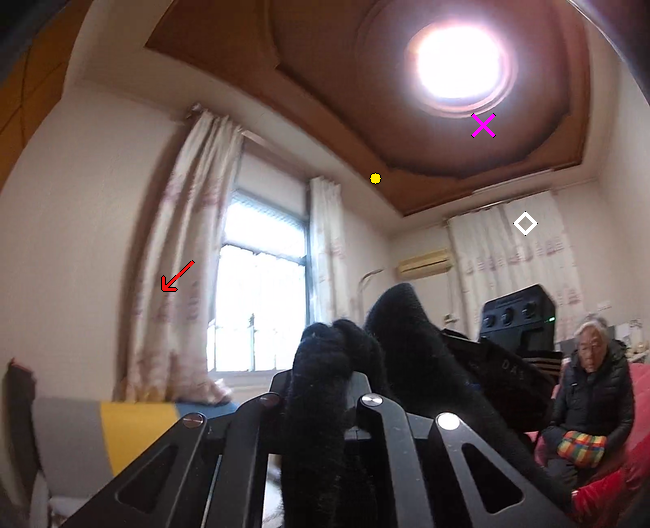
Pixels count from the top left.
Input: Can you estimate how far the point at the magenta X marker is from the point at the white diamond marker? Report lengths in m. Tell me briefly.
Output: Estimated: 1.61 m.
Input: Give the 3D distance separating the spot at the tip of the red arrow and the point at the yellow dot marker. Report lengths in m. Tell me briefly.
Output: I'd say 2.46 m.
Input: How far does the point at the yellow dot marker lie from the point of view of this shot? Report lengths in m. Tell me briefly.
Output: It's about 2.66 m away.
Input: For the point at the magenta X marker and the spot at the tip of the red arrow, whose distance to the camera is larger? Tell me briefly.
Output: That's the point at the magenta X marker.
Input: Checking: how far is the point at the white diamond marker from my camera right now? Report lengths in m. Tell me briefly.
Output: 2.51 m, roughly.
